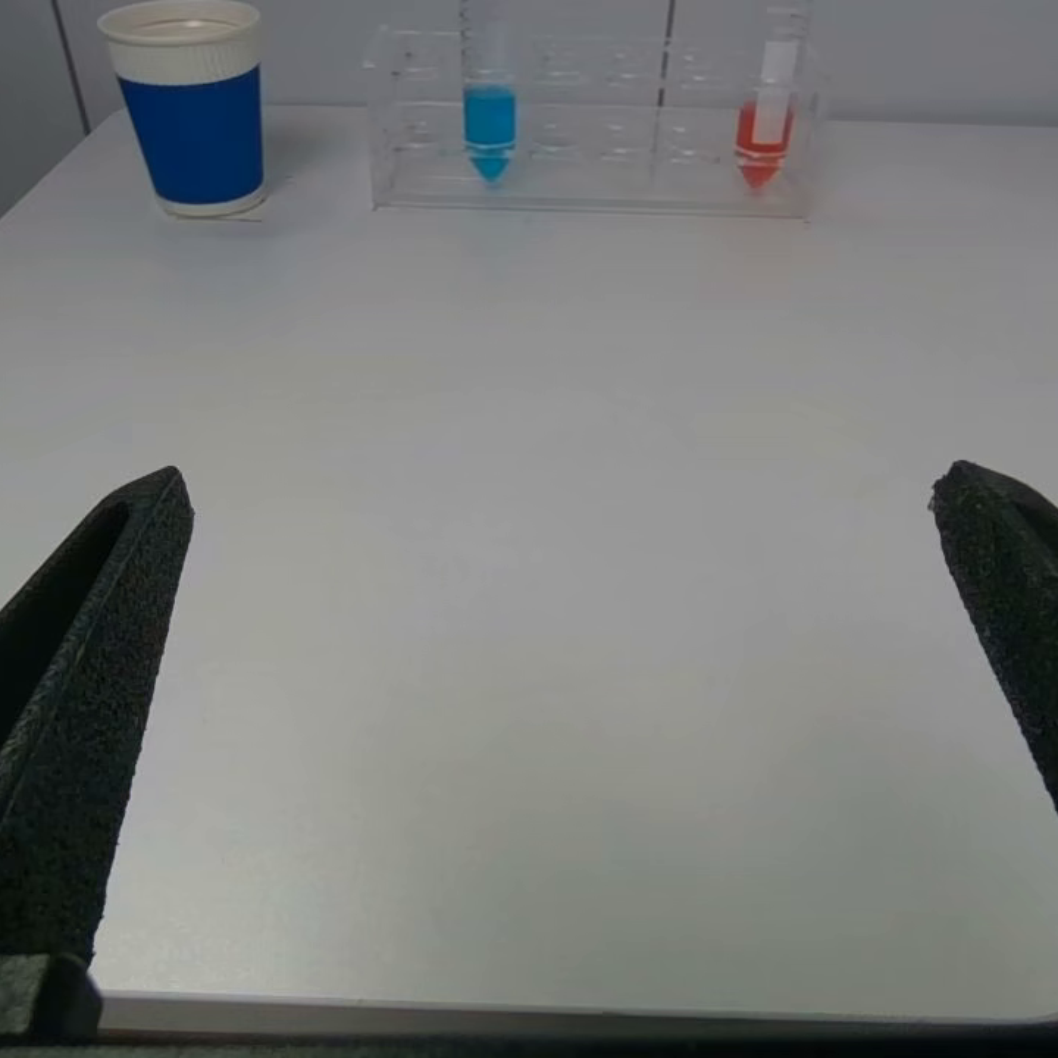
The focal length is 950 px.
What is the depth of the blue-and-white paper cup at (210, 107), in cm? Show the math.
True size ≈ 6.7 cm
Edges: (126, 110), (262, 106)
Apparent size = sqrt((262 - 126)^2 + (110 - 106)^2) = 136 px
Depth = focal length * true size / apparent size = 950 * 6.7 / 136 = 46.8 cm
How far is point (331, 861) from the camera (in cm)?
23.2
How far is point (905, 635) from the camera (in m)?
0.288
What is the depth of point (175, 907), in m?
0.223
